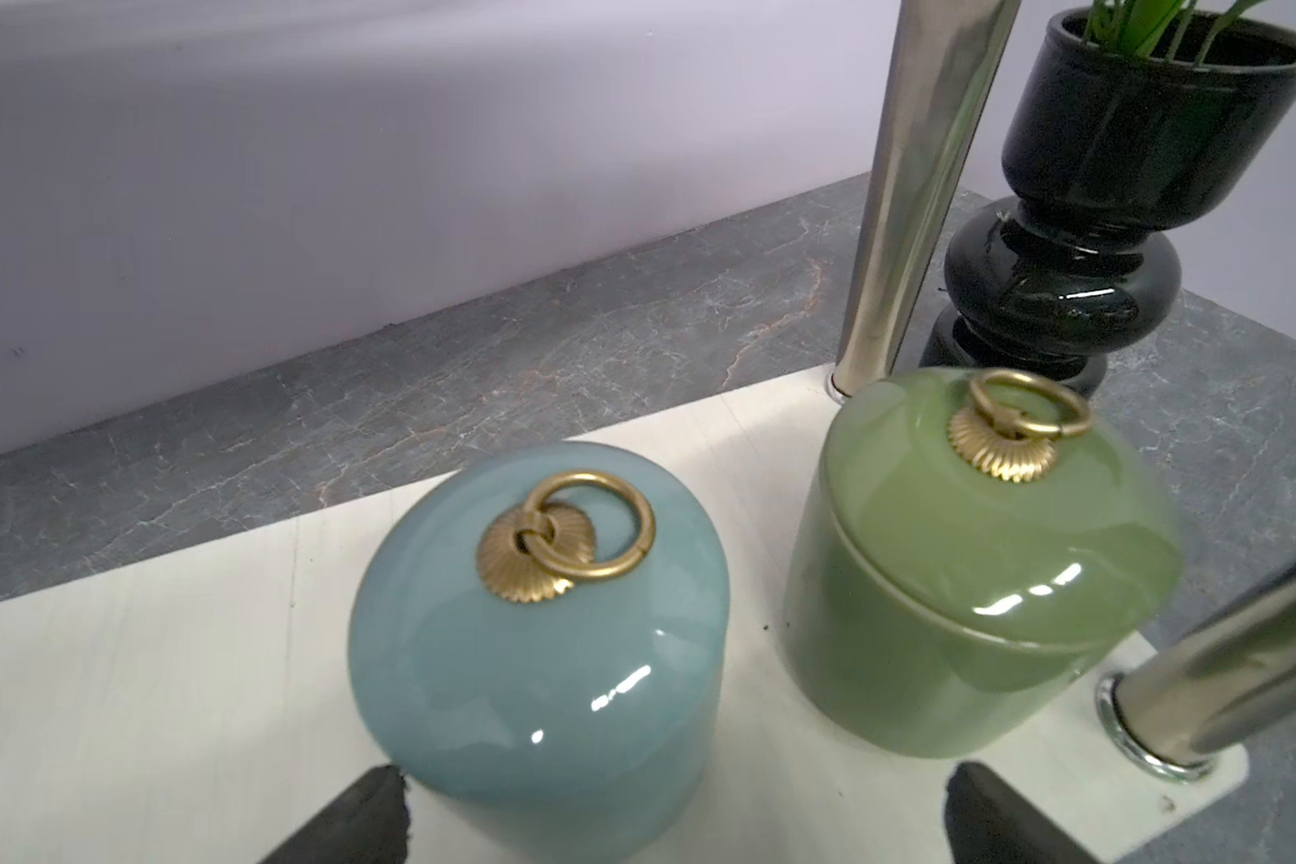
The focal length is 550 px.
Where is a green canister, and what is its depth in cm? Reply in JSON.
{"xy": [968, 587], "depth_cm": 10.8}
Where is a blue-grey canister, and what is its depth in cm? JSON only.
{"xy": [536, 671], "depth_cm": 9.2}
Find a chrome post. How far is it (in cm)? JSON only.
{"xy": [917, 195], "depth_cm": 19.5}
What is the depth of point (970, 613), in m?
0.107
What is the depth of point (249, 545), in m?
0.212
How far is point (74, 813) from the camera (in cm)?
15.5
